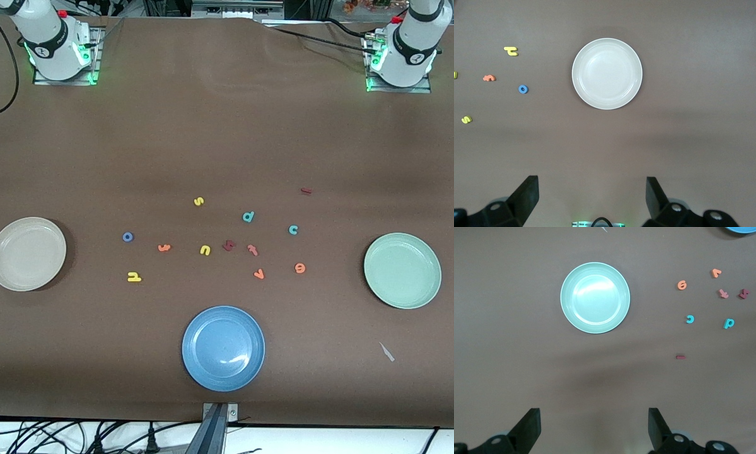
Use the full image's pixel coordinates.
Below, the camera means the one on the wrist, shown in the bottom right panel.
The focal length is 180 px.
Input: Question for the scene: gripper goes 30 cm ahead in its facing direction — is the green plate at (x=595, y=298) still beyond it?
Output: yes
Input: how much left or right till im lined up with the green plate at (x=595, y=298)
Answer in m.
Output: 0.025 left
